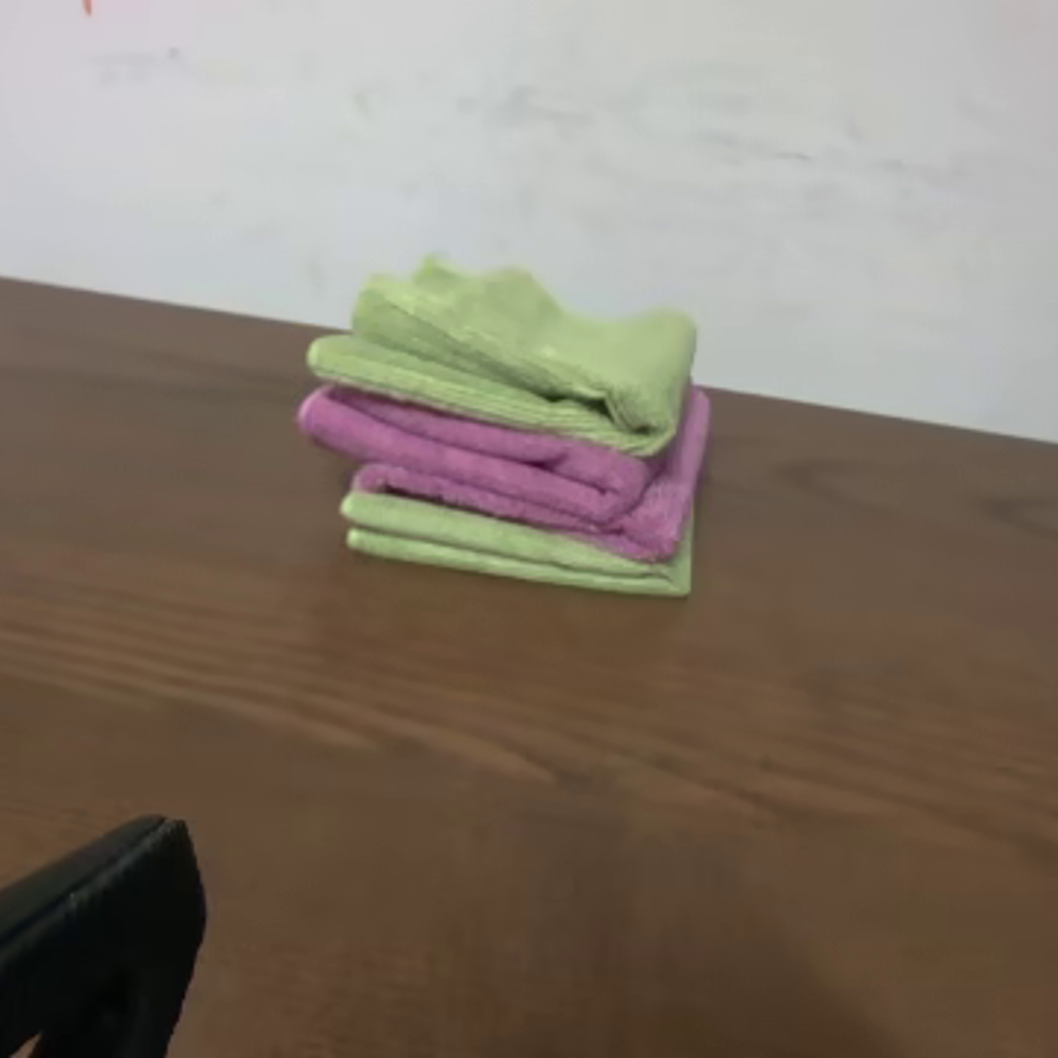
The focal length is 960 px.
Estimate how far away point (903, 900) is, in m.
0.301
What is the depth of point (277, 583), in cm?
40.0
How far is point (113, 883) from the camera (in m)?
0.081
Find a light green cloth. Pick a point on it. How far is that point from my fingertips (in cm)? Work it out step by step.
Where the fingertips would meet: pixel (618, 869), depth: about 9.5 cm
Light green cloth: pixel (465, 348), depth: about 38.9 cm
Ahead = object depth - fingertip depth = 38.9 - 9.5 = 29.4 cm
Right of the fingertips: about -6.5 cm
Down from the fingertips: about -10.8 cm
Straight-line distance = sqrt(ahead^2 + right^2 + down^2) = sqrt(29.4^2 + (-6.5)^2 + (-10.8)^2) = 32.0 cm
